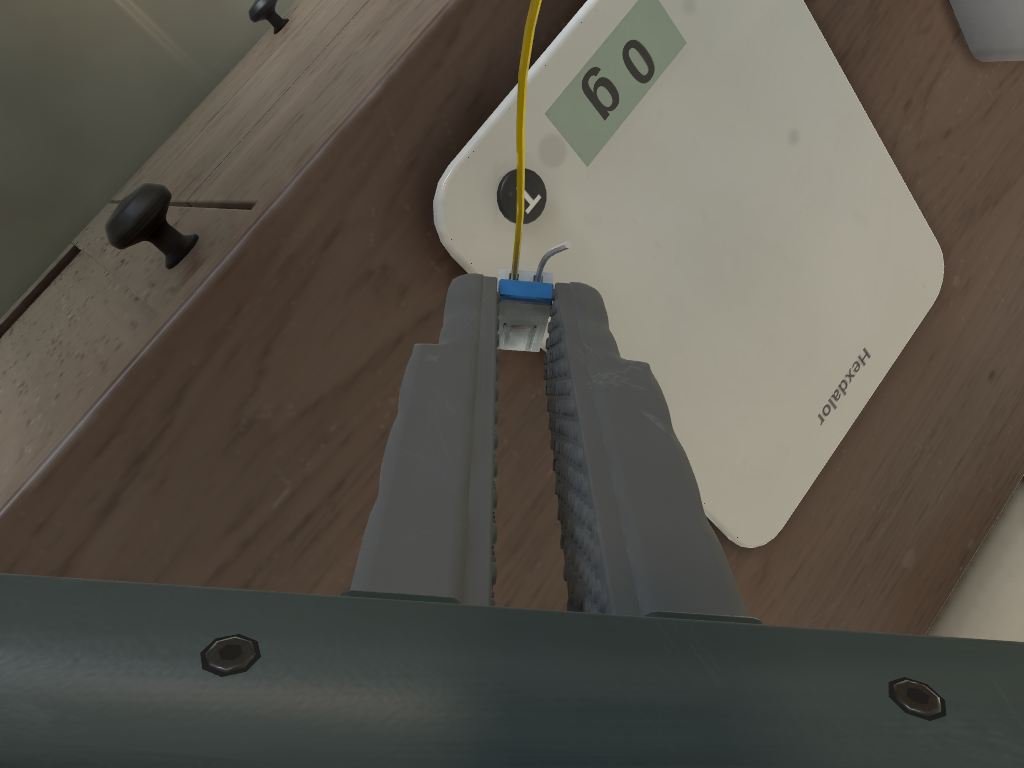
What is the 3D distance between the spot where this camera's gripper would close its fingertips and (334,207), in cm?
9.3

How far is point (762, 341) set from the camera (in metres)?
0.35

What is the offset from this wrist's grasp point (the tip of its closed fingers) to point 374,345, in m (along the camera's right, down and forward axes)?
(-0.048, 0.002, 0.075)

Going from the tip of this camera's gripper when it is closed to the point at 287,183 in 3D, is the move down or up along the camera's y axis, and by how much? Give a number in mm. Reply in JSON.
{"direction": "up", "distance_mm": 47}

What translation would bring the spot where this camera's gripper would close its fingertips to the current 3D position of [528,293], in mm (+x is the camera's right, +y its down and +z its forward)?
(2, -7, -8)

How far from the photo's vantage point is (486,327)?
0.564ft

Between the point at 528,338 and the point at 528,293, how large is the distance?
2.4 cm

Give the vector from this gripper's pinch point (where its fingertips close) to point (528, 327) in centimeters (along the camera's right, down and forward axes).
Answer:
(0.2, 0.0, 0.4)

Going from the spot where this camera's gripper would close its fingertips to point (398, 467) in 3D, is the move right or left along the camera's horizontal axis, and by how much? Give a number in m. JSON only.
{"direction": "left", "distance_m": 0.018}

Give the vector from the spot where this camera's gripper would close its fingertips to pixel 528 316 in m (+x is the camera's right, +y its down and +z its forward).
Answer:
(0.002, -0.002, 0.000)

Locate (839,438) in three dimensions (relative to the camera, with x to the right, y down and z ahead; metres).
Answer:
(0.147, 0.024, 0.382)

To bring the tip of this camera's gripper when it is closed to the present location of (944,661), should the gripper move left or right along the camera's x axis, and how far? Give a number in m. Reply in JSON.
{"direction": "right", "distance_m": 0.037}

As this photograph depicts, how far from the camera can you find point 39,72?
35.19 inches

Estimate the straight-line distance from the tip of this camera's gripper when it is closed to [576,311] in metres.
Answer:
0.03

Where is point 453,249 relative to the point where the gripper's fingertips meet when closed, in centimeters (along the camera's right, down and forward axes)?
(-2.1, -2.9, 6.4)

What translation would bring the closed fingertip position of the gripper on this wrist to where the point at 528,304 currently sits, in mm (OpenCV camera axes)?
(2, -4, -6)

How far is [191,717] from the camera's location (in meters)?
0.06

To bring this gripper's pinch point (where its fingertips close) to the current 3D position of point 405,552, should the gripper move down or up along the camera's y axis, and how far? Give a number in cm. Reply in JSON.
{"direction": "down", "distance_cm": 3.5}
